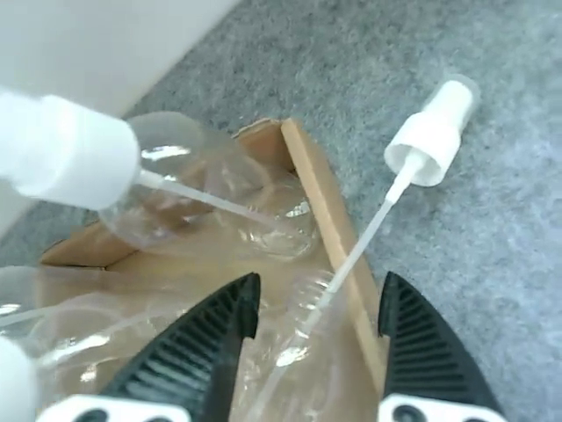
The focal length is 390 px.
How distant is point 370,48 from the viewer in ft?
0.626

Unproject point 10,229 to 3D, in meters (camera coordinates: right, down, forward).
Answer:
(-0.206, 0.013, 0.291)

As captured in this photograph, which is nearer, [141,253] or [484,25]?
[484,25]

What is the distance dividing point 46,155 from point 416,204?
0.134 m

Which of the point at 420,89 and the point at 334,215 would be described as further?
the point at 420,89

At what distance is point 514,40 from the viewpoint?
0.161m

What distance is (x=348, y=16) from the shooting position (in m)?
0.200

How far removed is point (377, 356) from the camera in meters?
0.121

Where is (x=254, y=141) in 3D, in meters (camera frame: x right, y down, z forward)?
(-0.015, -0.029, 0.163)

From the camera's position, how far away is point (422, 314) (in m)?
0.105

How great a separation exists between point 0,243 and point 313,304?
259 millimetres

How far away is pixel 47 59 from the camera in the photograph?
0.676ft

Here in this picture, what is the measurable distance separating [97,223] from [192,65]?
11.1cm

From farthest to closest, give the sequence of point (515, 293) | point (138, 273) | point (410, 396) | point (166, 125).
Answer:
point (138, 273), point (515, 293), point (166, 125), point (410, 396)

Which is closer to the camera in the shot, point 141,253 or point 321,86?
point 321,86

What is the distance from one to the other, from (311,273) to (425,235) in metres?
0.053

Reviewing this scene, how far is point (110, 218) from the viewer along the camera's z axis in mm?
105

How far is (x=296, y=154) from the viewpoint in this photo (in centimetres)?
15.0

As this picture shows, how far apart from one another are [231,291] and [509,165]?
11.6cm

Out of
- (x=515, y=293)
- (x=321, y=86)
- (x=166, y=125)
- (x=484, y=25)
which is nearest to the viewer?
(x=166, y=125)

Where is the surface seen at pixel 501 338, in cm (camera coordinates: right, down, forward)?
(7.6, 4.6, 14.4)

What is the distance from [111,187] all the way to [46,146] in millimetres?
17

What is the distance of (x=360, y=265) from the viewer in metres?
0.151
